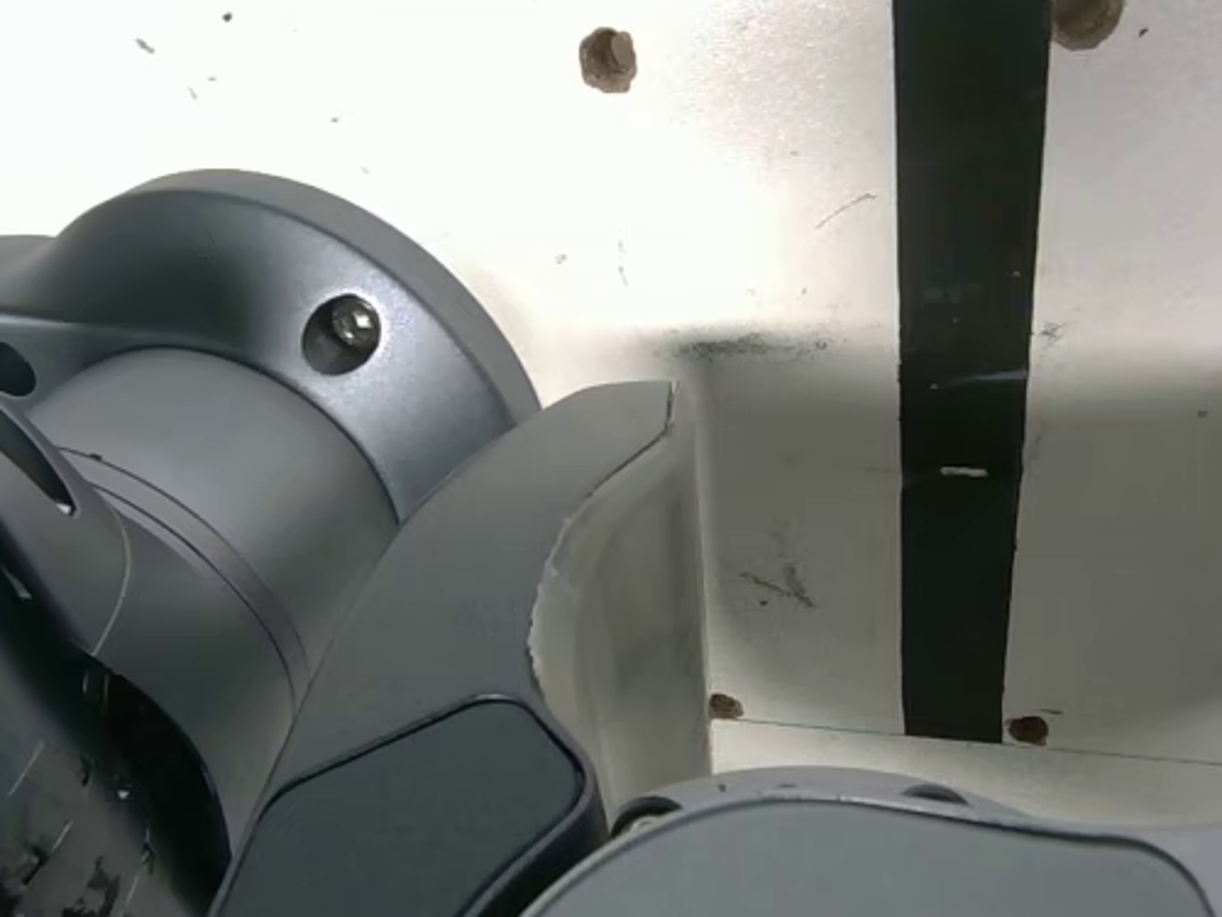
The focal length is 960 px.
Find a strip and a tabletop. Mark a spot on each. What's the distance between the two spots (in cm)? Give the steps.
Strip: at (973, 333), depth ≈ 14.9 cm
Tabletop: at (399, 15), depth ≈ 14.0 cm
Gap across the image ≈ 9.8 cm
Depth gap = 14.9 − 14.0 = 0.9 cm
Total distance = √(gap across the image² + depth gap²) = √(9.8² + 0.9²) = 9.8 cm
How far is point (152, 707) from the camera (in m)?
0.119
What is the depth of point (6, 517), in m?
0.098
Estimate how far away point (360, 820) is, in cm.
6.7
